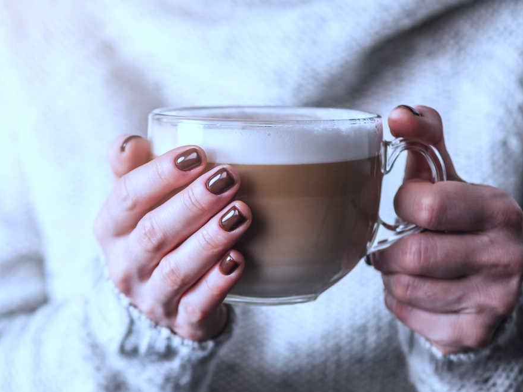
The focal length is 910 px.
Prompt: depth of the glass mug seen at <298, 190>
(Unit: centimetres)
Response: Its depth is about 40.3cm.

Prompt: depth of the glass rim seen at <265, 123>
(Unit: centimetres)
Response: Its depth is about 39.1cm.

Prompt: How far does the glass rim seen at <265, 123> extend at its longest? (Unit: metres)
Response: close to 0.104m

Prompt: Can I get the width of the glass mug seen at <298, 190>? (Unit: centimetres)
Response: 12.1cm

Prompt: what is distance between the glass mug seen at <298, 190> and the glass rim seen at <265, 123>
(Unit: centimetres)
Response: About 3.4cm, straight-line.

